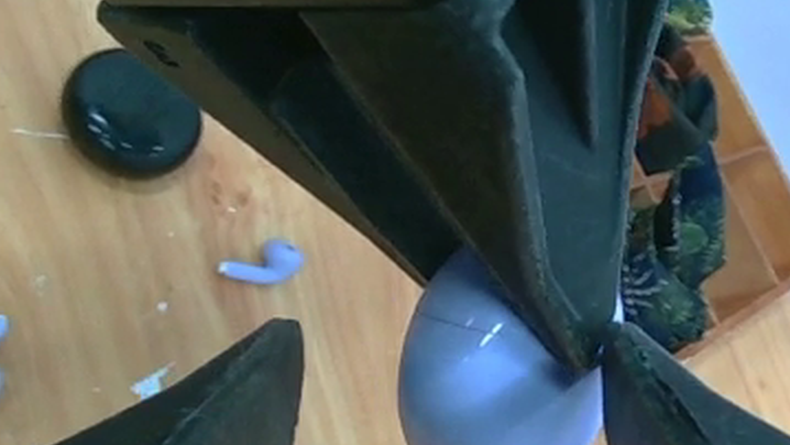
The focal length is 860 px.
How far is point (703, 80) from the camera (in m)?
0.502
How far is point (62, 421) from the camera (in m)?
0.259
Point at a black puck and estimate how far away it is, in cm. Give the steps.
Position in the image: (128, 120)
Endpoints: (71, 76), (183, 162)
Size in pixels = √((183 − 71)² + (162 − 76)²) = 141 px
Physical size ≈ 4.6 cm
Distance = focal length × physical size / size in pixels = 860 × 4.6 / 141 = 28.1 cm
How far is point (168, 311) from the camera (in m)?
0.297
